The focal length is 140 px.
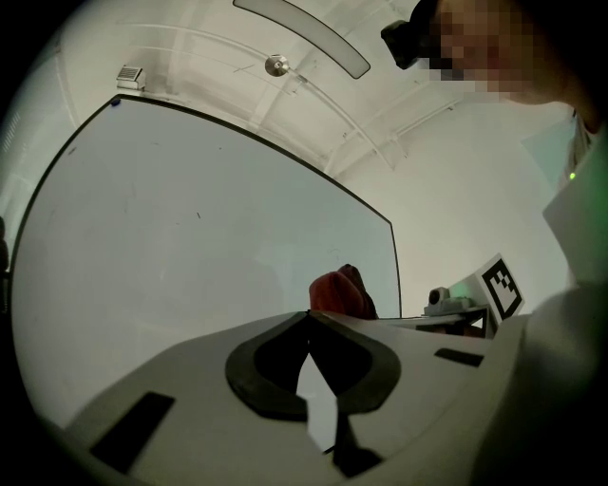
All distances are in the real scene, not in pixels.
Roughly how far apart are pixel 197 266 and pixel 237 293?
0.273 ft

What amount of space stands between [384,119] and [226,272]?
2.486 m

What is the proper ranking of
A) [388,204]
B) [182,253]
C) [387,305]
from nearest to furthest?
[182,253] → [387,305] → [388,204]

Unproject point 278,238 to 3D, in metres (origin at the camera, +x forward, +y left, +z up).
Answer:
(0.305, 0.056, 0.007)

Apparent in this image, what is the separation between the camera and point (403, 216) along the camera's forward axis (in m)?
1.546

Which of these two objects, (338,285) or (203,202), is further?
(203,202)

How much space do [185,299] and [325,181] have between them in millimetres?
473

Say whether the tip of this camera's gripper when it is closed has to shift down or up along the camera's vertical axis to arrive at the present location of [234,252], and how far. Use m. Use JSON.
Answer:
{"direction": "up", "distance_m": 0.035}

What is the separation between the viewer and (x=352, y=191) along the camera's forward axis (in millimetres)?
2315

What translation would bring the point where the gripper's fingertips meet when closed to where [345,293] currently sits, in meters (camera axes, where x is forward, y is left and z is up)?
(0.008, -0.027, 0.008)

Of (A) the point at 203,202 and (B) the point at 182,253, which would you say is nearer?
(B) the point at 182,253

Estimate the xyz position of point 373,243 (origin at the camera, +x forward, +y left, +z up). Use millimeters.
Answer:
(550, -279, -6)

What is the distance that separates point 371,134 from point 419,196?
1170mm

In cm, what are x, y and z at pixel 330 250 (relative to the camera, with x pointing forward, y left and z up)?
(39.0, -6.9, -2.2)

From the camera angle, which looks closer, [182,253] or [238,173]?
[182,253]

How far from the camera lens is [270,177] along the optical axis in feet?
1.077

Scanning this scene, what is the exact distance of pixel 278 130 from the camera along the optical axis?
2000 mm

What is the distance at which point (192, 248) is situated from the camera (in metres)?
0.202

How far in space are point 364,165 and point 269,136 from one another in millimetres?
1715

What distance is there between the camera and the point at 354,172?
237.8 cm

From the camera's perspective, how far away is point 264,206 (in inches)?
11.90

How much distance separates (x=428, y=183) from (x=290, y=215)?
192.4cm

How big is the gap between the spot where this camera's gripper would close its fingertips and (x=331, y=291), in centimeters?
2.0

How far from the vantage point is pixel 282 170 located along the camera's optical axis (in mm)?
355

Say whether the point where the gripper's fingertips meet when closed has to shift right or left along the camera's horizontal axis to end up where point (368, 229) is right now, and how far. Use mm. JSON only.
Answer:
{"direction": "right", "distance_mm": 246}

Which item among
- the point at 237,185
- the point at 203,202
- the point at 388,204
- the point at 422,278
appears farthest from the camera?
the point at 388,204

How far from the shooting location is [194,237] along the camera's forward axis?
8.17 inches
